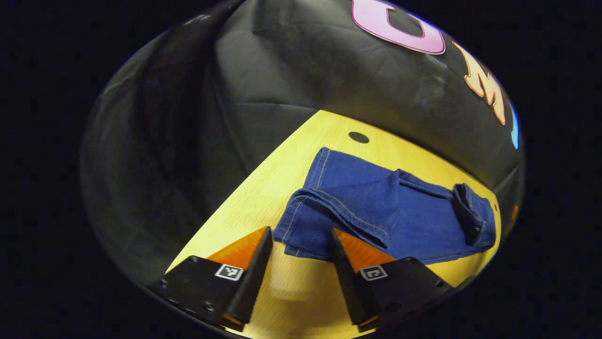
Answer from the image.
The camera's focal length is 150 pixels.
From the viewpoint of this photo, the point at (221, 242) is 134 mm away.
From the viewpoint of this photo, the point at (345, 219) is 153 mm away.
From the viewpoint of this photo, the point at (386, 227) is 155 mm away.
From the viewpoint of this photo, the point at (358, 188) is 199 mm away.
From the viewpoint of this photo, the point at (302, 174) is 223 mm away.
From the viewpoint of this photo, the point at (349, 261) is 79 mm away.
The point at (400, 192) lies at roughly 208 mm from the camera.
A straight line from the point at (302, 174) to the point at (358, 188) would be 84 mm long.
